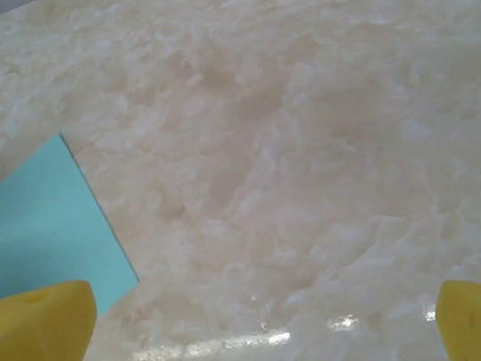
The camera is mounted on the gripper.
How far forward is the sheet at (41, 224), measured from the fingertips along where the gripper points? 19.4 centimeters
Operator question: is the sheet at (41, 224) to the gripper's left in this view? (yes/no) yes
